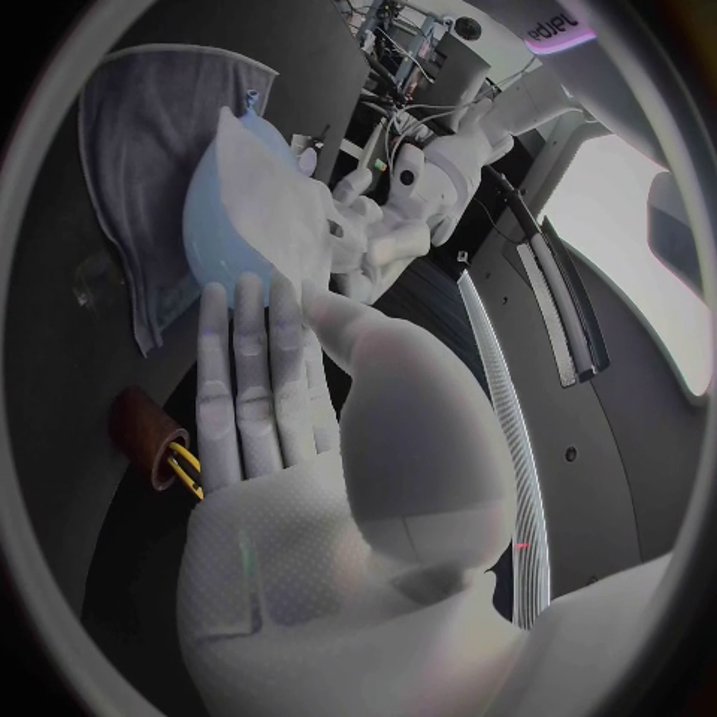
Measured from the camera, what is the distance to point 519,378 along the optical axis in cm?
131.4

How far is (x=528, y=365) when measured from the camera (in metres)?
1.261

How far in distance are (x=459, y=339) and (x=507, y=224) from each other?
63.58 inches

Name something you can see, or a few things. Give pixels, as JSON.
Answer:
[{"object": "sheet face mask", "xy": [296, 223]}]

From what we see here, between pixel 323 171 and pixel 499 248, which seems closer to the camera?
pixel 323 171

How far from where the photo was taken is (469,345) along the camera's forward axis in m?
1.741

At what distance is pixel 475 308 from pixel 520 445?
1406mm

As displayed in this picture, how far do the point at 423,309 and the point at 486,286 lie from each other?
3.672 ft

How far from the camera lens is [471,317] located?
210.2 cm

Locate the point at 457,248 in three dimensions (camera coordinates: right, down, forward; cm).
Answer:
(147.1, -122.7, 242.4)

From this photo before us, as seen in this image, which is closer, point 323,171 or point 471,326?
point 323,171

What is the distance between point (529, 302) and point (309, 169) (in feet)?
6.428

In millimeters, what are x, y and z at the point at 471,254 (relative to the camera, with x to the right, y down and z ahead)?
(1692, -1183, 2426)

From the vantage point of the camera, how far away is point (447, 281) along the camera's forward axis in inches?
93.85

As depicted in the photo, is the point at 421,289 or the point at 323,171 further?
the point at 421,289

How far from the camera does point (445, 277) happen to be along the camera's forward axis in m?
2.434

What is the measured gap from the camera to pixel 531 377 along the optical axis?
120.8cm

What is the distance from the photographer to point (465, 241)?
2359 mm
